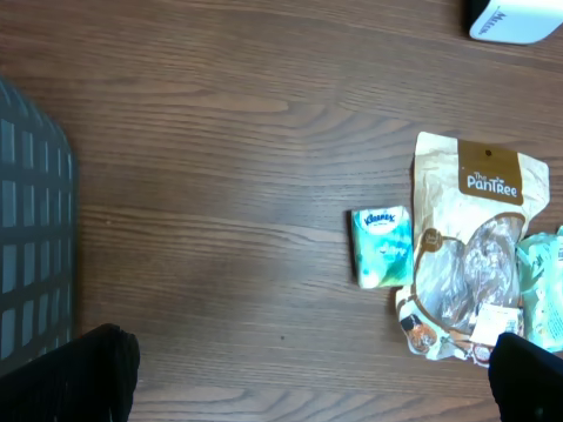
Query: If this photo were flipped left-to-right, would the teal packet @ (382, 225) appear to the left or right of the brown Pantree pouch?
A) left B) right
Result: B
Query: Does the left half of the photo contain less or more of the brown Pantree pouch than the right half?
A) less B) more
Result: A
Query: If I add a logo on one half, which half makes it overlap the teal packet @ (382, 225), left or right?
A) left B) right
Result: B
